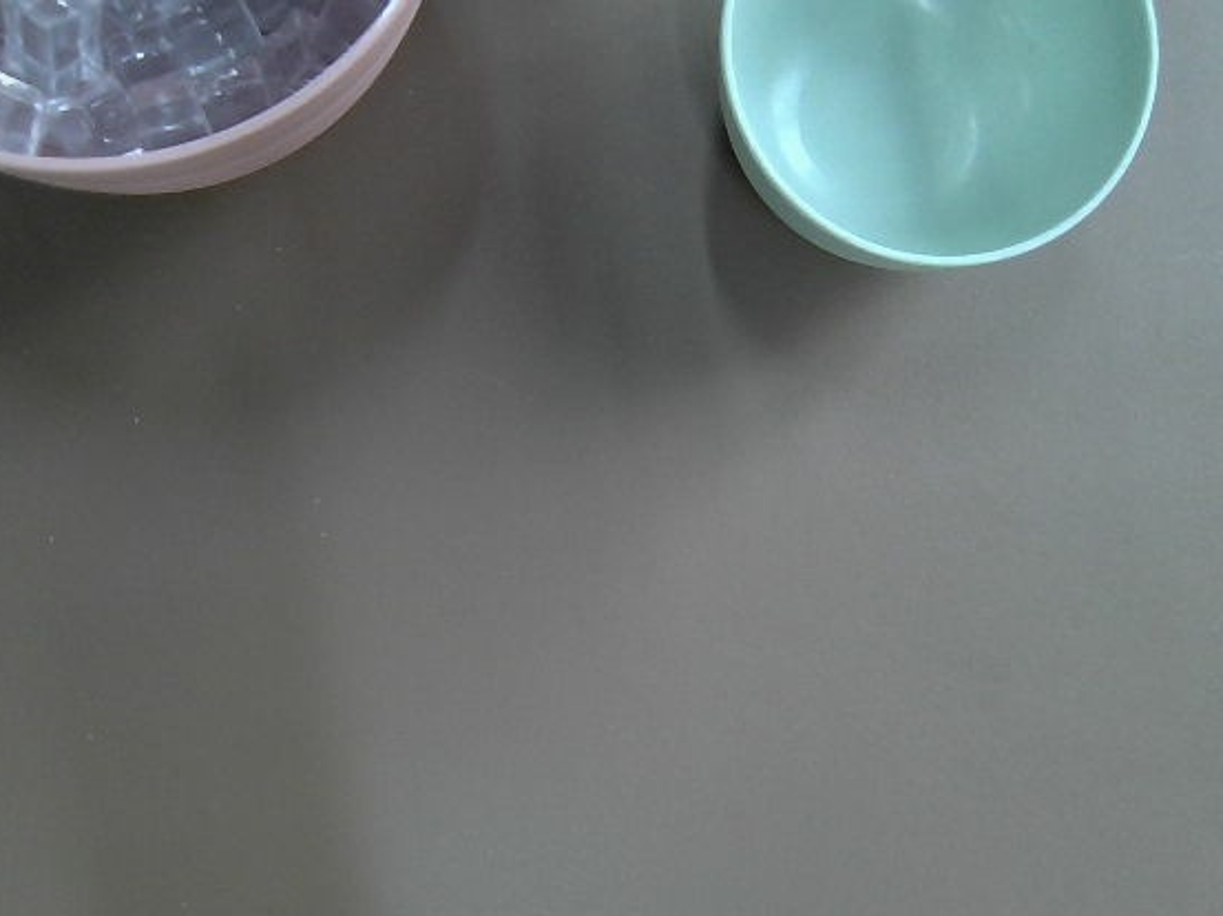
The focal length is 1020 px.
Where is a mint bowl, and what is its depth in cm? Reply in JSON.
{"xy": [938, 125], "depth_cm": 35.7}
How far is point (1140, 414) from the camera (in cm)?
36.7
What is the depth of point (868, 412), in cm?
36.3
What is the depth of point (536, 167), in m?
0.359
